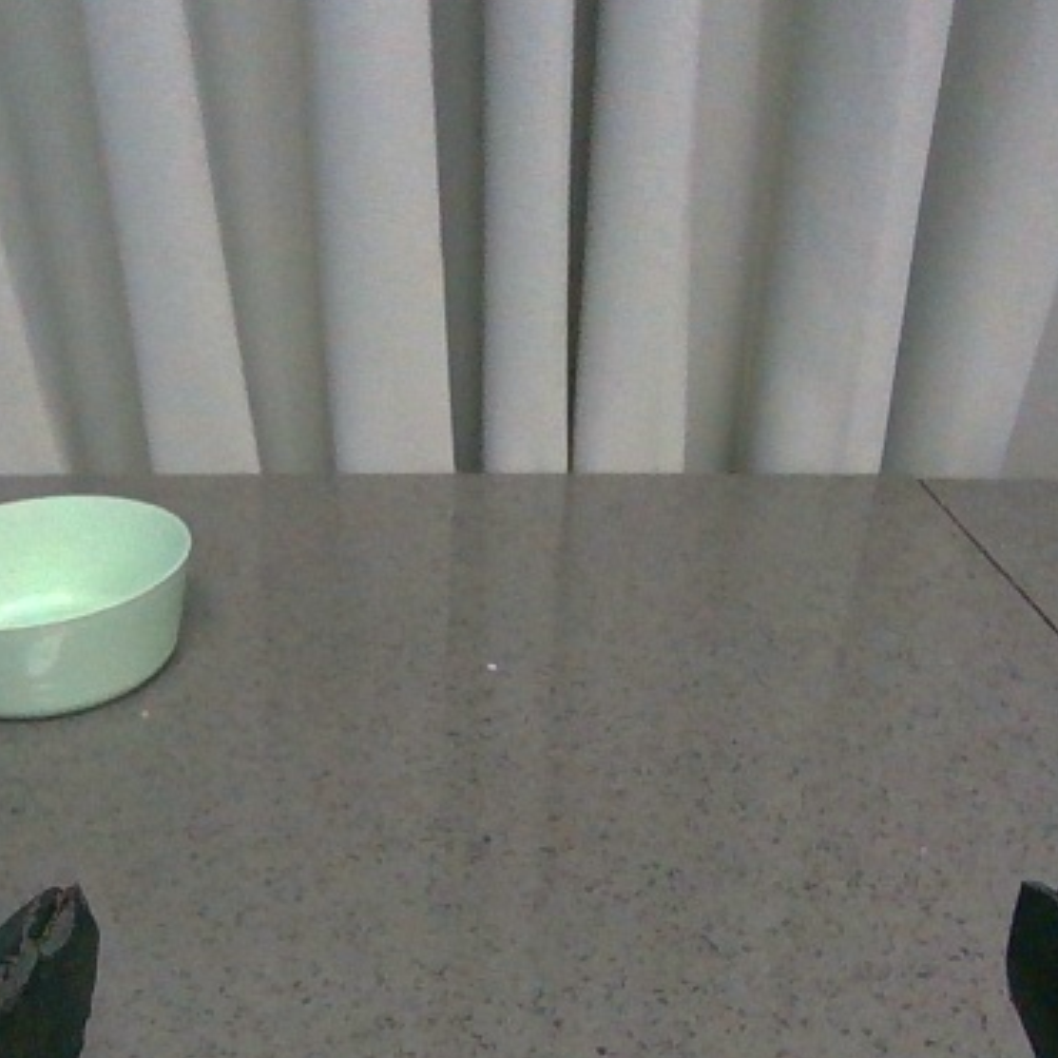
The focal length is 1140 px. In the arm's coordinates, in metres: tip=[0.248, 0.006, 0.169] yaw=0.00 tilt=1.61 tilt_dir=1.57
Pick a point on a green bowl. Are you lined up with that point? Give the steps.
Green bowl: pixel (24, 634)
Where the gripper would land if it went straight down: below the picture
Gap right in the picture ≈ -0.148 m
Gap up in the picture ≈ 0.262 m
Picture right, in the arm's axes = (cos(yaw), sin(yaw)) = (cos(0.00), sin(0.00)) = (1.000, 0.000)
Picture up, in the arm's axes = (-sin(yaw), cos(yaw)) = (0.000, 1.000)
Move = gap right × picture right + gap up × picture up = -0.148 × (1.000, 0.000) + 0.262 × (0.000, 1.000) = (-0.148, 0.262) m
New position = tip + move = (0.248, 0.006) + (-0.148, 0.262) = (0.100, 0.268) m
Length of the move = √((-0.148)² + 0.262²) = 0.301 m
Lined up (within 0.02 m)? 0.301 ≥ 0.02, so no
